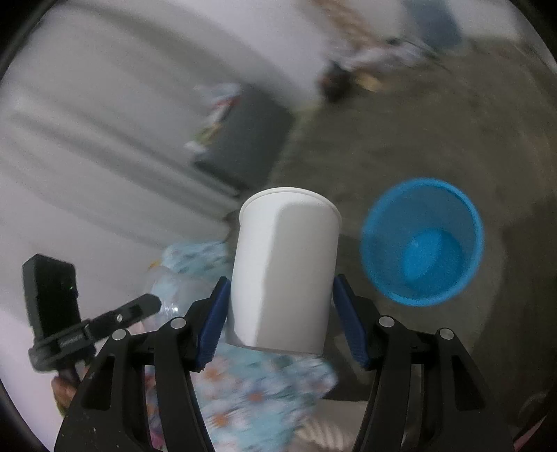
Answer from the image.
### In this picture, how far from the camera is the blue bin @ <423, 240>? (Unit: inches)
20.6 inches

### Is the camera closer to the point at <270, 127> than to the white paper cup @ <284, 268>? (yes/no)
No

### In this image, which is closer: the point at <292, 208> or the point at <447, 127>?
The point at <292, 208>

